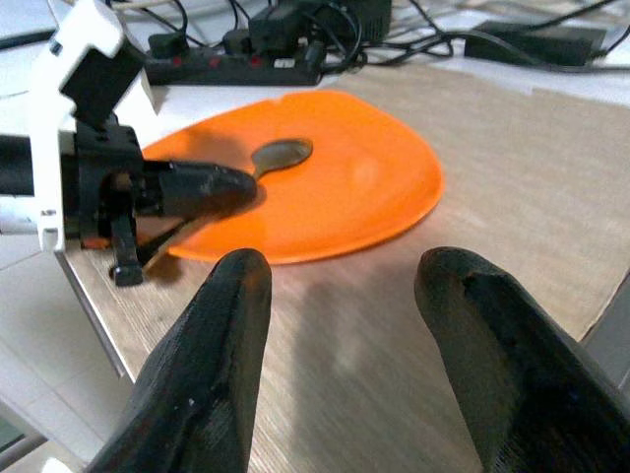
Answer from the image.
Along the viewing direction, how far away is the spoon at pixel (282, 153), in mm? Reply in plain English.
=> The z-distance from the camera to the spoon at pixel (282, 153) is 301 mm.
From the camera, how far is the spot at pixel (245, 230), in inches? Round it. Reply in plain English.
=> From where the picture was taken, the spot at pixel (245, 230) is about 9 in away.
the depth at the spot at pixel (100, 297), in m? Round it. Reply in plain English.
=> Along the camera's viewing axis, the spot at pixel (100, 297) is 0.22 m out.
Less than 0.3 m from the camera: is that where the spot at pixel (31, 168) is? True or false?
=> true
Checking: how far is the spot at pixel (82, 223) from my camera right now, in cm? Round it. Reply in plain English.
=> In camera coordinates, the spot at pixel (82, 223) has a depth of 17 cm.
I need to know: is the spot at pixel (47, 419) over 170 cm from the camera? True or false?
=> false
